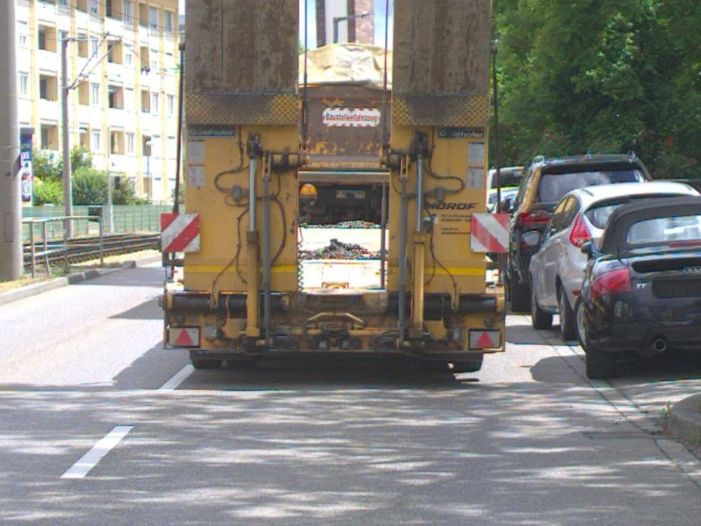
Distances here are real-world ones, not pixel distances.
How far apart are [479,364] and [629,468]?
7.11m

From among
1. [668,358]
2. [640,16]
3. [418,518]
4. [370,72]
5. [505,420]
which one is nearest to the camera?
[418,518]

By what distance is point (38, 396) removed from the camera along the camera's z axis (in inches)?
785

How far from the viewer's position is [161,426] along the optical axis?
58.1 feet

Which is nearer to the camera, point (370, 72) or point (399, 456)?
point (399, 456)

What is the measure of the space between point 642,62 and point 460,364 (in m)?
24.5

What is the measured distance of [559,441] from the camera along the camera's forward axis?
1664cm

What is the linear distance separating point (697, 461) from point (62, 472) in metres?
3.46

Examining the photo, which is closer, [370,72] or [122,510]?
[122,510]

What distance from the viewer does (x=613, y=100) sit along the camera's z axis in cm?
4743

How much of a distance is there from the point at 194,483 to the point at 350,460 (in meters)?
1.37

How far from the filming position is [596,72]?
156 ft

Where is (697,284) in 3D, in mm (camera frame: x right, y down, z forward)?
(2600, 160, 21399)

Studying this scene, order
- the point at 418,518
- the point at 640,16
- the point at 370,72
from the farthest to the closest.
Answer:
the point at 640,16, the point at 370,72, the point at 418,518

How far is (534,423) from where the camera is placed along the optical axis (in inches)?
709

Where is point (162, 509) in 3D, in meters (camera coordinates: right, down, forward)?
(-0.87, 1.14, 13.29)

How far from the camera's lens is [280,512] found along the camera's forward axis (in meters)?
13.2

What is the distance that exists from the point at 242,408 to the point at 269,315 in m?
1.44

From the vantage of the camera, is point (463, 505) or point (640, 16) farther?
point (640, 16)

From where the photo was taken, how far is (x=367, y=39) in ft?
105

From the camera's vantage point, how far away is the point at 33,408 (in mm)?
19220

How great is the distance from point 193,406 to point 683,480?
17.9 feet

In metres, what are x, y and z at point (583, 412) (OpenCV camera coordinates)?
(1.54, 0.98, 18.95)
